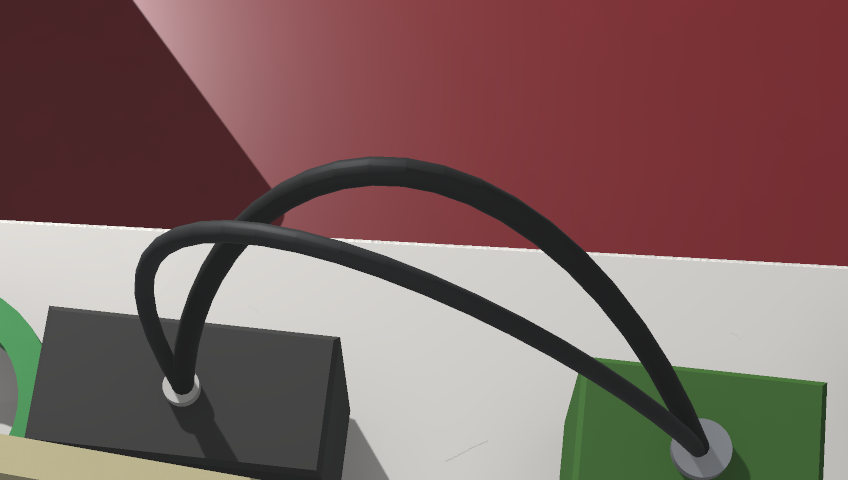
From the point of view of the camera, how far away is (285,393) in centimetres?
67.3

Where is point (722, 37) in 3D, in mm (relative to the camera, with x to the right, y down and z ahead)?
(251, -171, 1615)

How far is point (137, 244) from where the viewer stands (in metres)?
0.805

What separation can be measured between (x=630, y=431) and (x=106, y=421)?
0.184 m

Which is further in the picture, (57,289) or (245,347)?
(57,289)

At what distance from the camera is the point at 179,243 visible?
51.3cm

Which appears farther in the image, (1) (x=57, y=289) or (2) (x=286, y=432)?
(1) (x=57, y=289)

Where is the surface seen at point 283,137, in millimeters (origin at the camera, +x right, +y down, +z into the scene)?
(-116, -85, 1583)

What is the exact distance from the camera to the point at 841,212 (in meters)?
1.561

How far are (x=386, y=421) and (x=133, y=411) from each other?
5.49 inches

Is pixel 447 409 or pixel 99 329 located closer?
pixel 99 329

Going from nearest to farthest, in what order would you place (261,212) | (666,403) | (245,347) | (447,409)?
(261,212), (666,403), (245,347), (447,409)

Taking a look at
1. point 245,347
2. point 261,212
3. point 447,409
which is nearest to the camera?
point 261,212

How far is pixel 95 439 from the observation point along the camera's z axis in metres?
0.668

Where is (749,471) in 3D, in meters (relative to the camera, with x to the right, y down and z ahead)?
(0.114, 0.081, 0.672)

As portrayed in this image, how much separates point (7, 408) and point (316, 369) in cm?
17.0

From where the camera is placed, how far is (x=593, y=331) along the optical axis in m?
0.793

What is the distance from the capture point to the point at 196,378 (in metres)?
0.670

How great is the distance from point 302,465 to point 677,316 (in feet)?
0.663

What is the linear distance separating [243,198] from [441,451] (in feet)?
2.669

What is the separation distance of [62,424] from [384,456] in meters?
0.154

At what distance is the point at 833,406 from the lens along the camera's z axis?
0.782 metres

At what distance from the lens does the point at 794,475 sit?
671 mm
